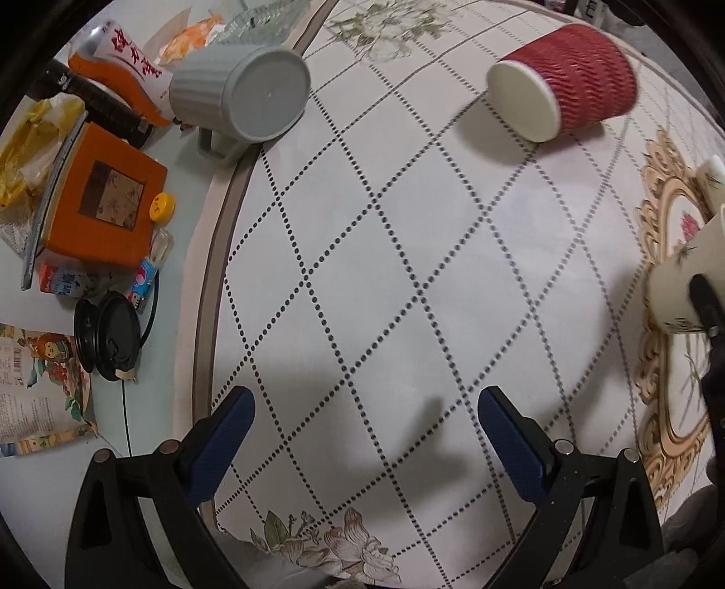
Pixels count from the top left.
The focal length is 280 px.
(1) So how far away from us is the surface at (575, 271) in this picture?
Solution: 13.7 centimeters
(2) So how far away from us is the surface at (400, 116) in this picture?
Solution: 16.7 centimeters
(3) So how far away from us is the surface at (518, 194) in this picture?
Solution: 14.7 centimeters
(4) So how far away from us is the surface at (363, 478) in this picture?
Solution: 15.1 centimeters
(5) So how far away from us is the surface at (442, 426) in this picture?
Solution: 14.6 centimeters
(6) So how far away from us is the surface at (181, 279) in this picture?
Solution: 19.9 centimeters
